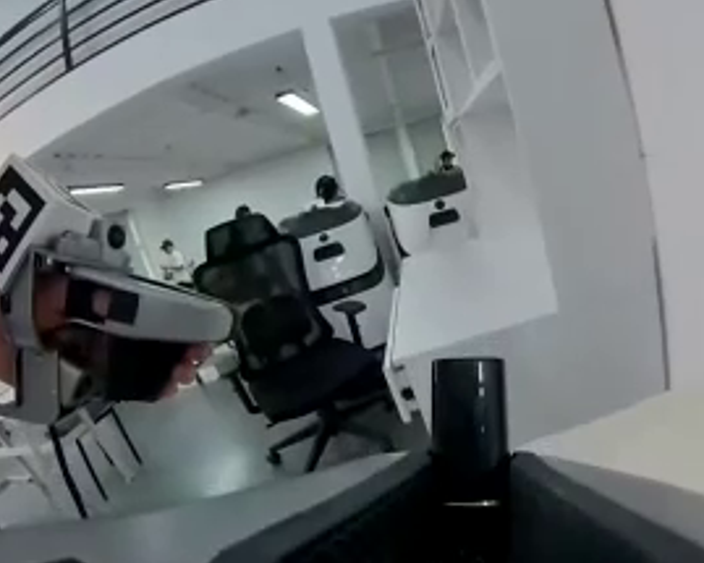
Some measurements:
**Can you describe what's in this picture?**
A tilted view of a white room with a black mesh office chair, white machines with dark tops, a few people in the background, another gripper-like device with a black and white marker at the left, and a black cylinder in front.

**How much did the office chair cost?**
Can't tell from the photo

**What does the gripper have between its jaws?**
A shiny black cylinder

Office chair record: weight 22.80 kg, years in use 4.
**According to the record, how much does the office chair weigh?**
The office chair weighs 22.80 kg.

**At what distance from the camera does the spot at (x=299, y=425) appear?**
~7 feet

